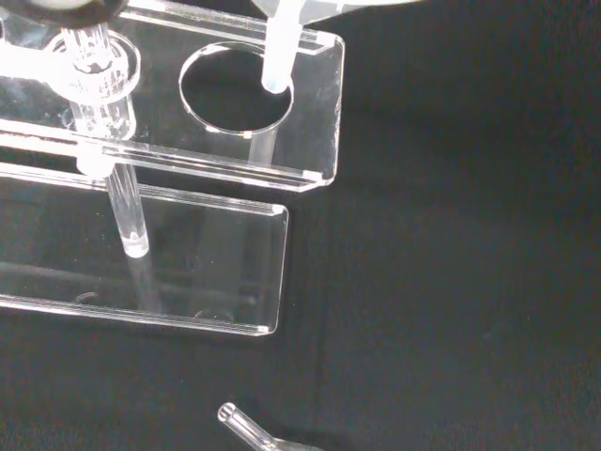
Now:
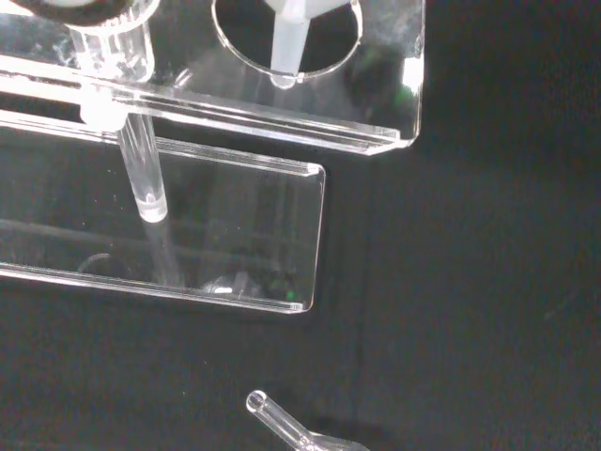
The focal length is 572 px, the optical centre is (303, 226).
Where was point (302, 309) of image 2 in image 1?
[268, 331]
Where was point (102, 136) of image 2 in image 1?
[92, 184]
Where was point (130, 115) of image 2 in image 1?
[116, 164]
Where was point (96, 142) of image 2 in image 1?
[86, 189]
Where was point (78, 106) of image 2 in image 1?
[75, 158]
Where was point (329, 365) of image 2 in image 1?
[292, 379]
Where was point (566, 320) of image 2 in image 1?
[502, 337]
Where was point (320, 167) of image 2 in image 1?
[284, 208]
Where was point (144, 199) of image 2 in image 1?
[128, 237]
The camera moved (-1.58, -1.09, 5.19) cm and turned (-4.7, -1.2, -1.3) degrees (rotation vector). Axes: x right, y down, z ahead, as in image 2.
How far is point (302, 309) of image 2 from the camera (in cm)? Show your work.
Match in image 1: (268, 331)
Lens distortion: small
With the camera's turn undone = (268, 331) rotated by (4.7, 1.2, 1.3) degrees = (279, 282)
Shift in y = 282 - 309 = -27 px
Pixels from centre = 282 - 226 = 56 px
Depth = (focal length × move down - pixels from centre × move ahead) / shift = (572 × (-1.09) - 56 × 5.19) / (-27) = (-623.48 - 290.64) / (-27) = -914.12 / (-27) = 33.9 cm
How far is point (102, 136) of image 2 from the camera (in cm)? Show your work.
Match in image 1: (92, 184)
Lens distortion: small
With the camera's turn undone = (92, 184) rotated by (4.7, 1.2, 1.3) degrees = (105, 132)
Shift in y = 132 - 136 = -4 px, too small to triangulate
Depth by eye ≈ 35.9 cm
